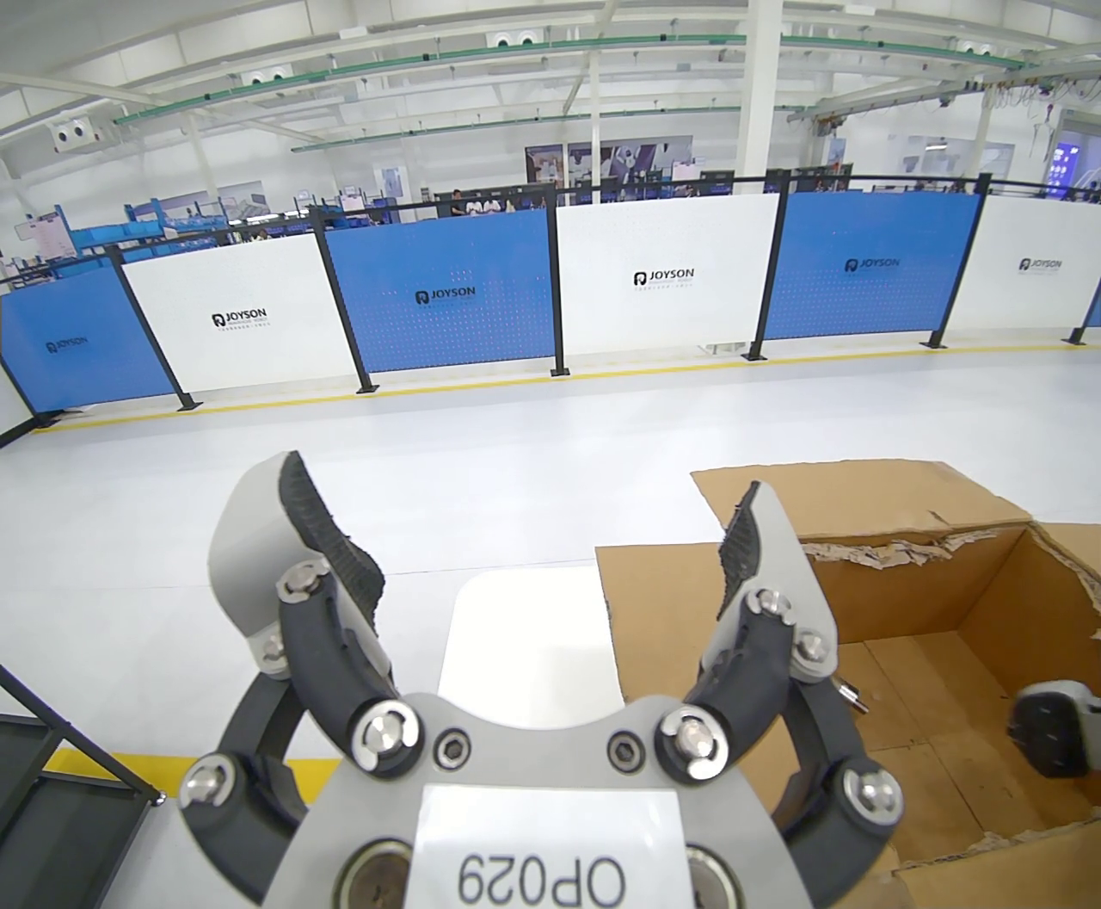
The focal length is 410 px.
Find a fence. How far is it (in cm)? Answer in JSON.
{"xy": [671, 284], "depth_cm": 271.5}
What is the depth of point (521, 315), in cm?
280.2
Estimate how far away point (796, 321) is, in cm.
287.1
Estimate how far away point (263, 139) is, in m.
7.89
